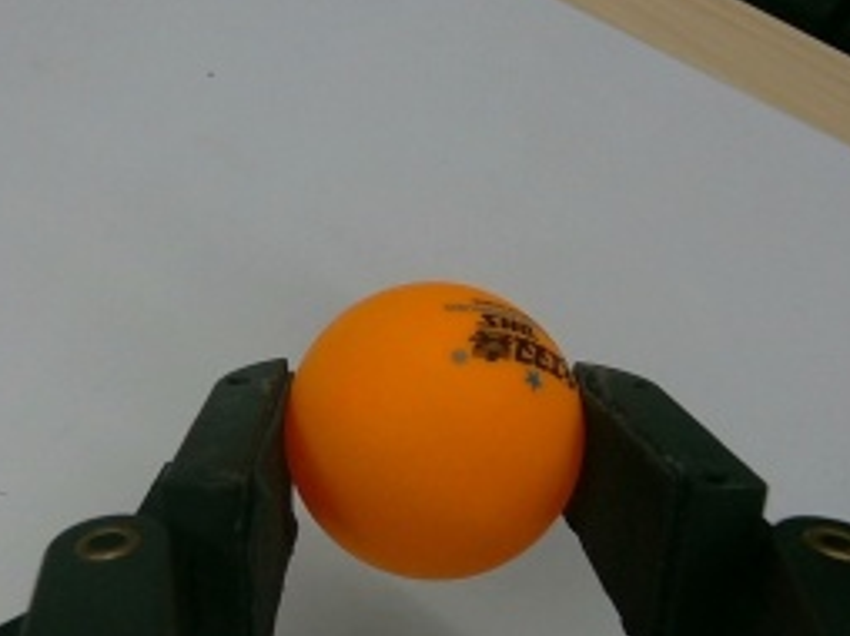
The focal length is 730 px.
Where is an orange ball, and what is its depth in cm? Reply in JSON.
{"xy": [433, 430], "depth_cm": 7.9}
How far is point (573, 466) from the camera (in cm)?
8.9
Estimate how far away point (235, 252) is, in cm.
18.8
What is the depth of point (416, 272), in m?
0.19
